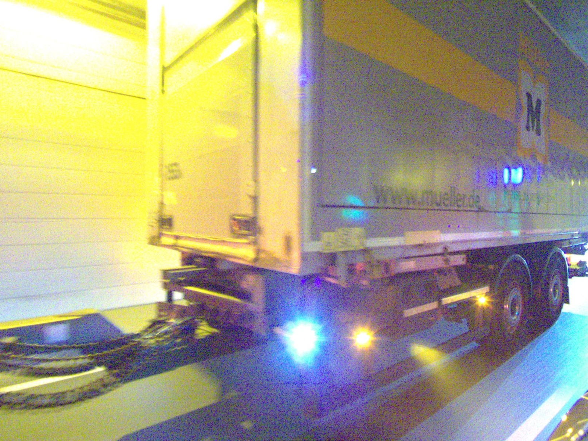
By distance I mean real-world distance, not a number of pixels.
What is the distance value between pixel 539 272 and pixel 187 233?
4.23 m

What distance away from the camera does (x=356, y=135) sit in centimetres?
216

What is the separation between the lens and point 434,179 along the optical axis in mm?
2858

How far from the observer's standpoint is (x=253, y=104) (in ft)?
7.61

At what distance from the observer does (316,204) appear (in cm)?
202

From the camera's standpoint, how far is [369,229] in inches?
93.6

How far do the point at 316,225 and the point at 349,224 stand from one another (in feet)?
0.67

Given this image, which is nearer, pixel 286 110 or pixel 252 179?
pixel 286 110

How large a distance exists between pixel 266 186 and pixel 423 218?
131cm

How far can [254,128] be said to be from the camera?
7.44 ft

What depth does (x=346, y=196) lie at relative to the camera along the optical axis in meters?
2.06

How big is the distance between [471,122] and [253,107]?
2.08 metres

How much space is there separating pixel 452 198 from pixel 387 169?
0.83 meters

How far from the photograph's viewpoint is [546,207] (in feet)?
15.0

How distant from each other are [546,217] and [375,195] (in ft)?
11.1

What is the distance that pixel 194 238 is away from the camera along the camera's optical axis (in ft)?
9.87

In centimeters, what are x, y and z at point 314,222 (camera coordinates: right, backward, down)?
(11, -197, 1)

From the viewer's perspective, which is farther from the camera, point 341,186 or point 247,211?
point 247,211

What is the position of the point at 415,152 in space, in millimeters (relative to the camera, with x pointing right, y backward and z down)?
(900, -2677, -486)

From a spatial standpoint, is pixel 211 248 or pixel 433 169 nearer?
pixel 211 248

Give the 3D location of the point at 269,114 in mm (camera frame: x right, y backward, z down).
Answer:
(-145, -2129, -594)

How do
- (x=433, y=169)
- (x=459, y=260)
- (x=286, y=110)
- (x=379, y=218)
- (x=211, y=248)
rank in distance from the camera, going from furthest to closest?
1. (x=459, y=260)
2. (x=433, y=169)
3. (x=211, y=248)
4. (x=379, y=218)
5. (x=286, y=110)

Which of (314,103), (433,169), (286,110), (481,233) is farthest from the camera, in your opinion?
(481,233)
